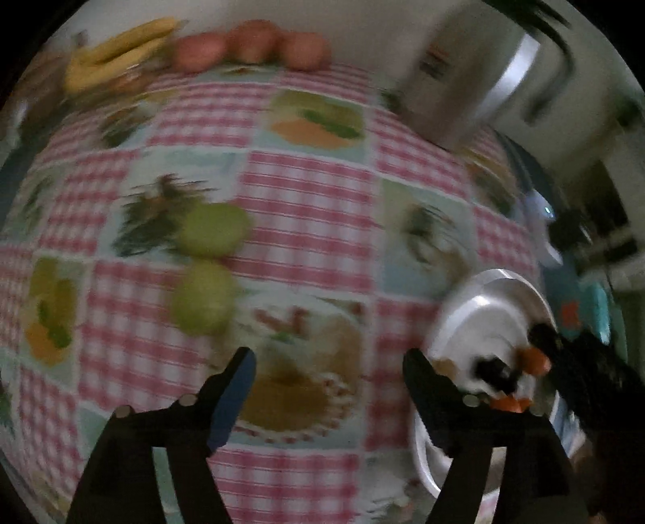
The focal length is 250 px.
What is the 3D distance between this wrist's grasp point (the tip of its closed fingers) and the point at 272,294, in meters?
0.065

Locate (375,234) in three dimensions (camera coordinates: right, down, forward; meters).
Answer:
(0.042, -0.042, 0.206)

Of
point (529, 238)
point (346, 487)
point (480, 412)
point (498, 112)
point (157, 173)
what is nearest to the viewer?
point (480, 412)

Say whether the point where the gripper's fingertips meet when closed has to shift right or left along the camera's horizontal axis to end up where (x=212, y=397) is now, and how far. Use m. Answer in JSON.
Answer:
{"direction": "left", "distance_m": 0.038}

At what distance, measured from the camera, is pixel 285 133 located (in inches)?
8.42

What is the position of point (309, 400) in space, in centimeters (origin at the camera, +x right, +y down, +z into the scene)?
(-1.2, 8.2, 16.2)

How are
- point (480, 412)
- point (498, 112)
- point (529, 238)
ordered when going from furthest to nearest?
point (529, 238) > point (498, 112) > point (480, 412)

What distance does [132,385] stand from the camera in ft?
0.434

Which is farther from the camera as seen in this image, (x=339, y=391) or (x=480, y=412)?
(x=339, y=391)

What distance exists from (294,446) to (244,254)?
14.7 cm

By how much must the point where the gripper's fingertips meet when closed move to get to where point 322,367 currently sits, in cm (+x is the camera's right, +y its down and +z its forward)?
(-0.3, 2.5, 3.9)

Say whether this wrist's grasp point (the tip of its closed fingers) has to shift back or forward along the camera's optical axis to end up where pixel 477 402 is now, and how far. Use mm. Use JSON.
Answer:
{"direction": "back", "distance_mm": 63}

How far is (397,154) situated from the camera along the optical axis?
0.782 ft

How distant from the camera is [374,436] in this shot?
0.535 feet

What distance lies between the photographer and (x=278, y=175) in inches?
7.90

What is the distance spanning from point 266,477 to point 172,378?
0.100 meters

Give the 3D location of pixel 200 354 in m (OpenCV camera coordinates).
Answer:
(-0.088, 0.050, 0.153)

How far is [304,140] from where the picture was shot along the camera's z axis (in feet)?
0.708

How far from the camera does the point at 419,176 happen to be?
237 mm

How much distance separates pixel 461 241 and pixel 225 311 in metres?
0.227

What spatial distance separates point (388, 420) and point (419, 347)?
6.5cm

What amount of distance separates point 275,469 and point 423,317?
0.556 ft

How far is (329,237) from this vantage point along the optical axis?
0.642ft

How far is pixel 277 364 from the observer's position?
0.537ft

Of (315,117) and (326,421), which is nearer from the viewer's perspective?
(326,421)

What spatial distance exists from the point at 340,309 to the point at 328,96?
0.262 metres

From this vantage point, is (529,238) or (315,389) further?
(529,238)
